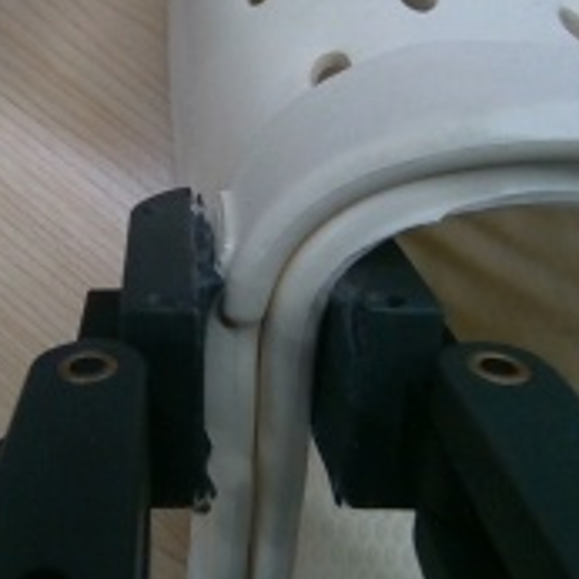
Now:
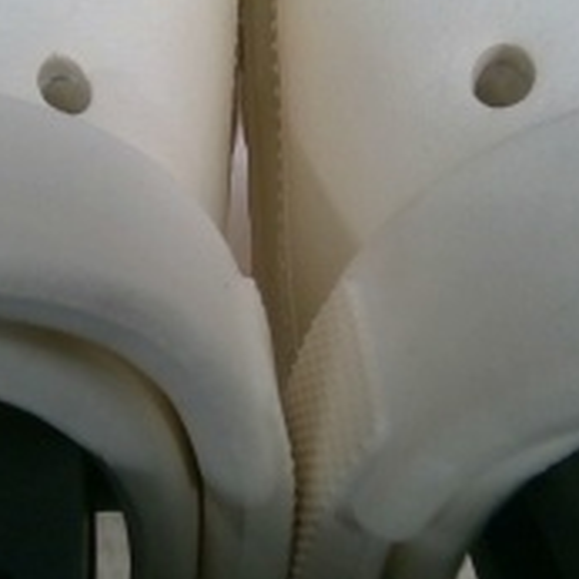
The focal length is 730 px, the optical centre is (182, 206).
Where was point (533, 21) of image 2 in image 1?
moved
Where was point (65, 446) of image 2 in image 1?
moved
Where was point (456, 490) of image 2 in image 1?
moved
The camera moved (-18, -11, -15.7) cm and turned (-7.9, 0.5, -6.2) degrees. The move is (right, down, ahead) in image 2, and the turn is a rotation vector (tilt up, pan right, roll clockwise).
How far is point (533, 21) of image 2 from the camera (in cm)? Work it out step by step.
Match in image 1: it moved, so can't triangulate
Depth ~ 7.3 cm
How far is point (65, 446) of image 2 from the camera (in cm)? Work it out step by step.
Match in image 1: it moved, so can't triangulate
Depth ~ 6.3 cm
